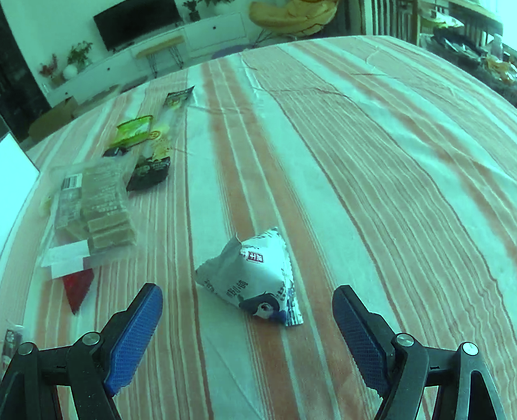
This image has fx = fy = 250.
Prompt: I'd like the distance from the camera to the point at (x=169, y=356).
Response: 4.9 inches

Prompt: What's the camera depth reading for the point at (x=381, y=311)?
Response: 4.8 inches

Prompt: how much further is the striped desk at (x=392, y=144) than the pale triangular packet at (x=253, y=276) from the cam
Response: 3.7 inches

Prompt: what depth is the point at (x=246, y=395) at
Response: 4.2 inches

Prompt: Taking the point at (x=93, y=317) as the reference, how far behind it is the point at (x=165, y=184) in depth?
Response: 3.0 inches

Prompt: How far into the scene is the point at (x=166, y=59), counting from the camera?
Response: 85.4 inches

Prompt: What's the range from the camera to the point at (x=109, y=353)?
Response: 2.4 inches

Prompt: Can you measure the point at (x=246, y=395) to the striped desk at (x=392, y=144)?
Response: 9.0 inches

